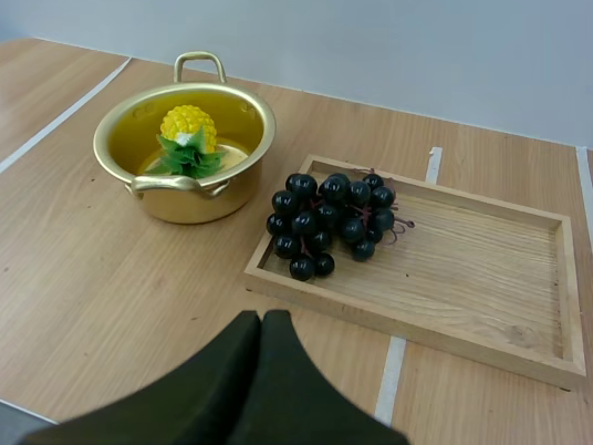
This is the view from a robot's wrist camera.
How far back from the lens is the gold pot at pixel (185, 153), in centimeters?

around 41.1 centimeters

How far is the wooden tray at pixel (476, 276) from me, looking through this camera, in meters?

around 0.367 meters

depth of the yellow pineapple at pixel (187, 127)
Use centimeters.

around 42.6 centimeters

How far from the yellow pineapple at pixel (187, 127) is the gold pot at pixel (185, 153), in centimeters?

around 3.2 centimeters

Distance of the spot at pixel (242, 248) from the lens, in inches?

around 15.7 inches

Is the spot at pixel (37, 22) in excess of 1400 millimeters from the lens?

no

